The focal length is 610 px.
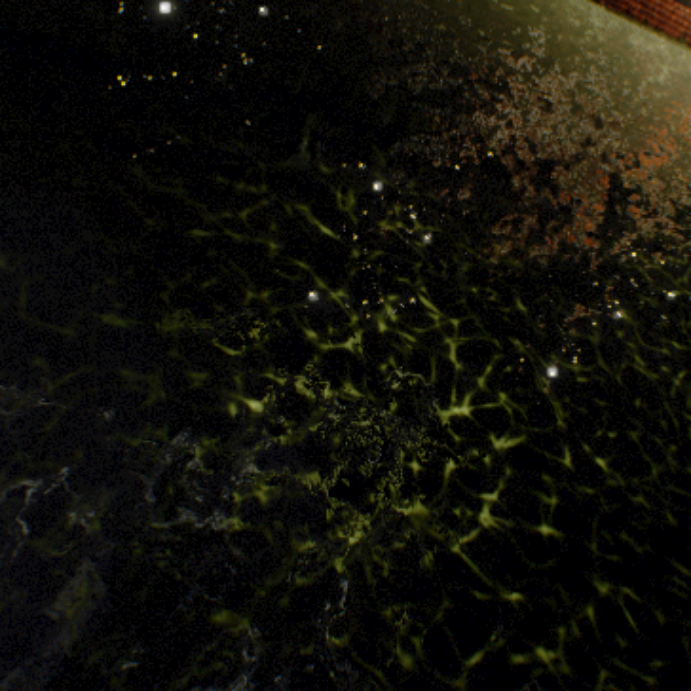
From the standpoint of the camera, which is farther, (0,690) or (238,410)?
(238,410)

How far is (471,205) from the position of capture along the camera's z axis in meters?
10.8

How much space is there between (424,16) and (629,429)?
7.29m

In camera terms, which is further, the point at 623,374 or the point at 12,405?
the point at 623,374

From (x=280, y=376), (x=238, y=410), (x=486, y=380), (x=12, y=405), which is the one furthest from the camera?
(x=486, y=380)

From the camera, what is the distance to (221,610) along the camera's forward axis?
18.8ft

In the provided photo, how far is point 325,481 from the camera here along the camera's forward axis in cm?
708

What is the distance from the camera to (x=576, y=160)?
11.8 m

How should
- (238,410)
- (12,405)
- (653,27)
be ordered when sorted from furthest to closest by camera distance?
(653,27) > (238,410) > (12,405)

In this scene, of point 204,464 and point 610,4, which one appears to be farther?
point 610,4

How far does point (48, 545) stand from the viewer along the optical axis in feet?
18.7

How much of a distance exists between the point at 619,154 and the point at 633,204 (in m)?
1.60

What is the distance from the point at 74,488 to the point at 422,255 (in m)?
5.99

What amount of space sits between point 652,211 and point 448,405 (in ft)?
27.7

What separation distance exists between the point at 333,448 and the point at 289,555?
1.40 meters

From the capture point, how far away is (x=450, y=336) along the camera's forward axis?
9223 mm

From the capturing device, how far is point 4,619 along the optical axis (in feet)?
17.2

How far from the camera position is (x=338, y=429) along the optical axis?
24.8 ft

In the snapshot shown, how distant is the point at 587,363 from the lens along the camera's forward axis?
33.8ft

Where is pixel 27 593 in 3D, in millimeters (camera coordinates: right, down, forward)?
(-2541, 2009, 5444)

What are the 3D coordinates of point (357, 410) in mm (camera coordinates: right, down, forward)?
(216, 818, 7832)

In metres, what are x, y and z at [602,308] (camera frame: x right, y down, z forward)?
(5.06, -0.73, 11.27)

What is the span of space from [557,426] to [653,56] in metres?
6.87
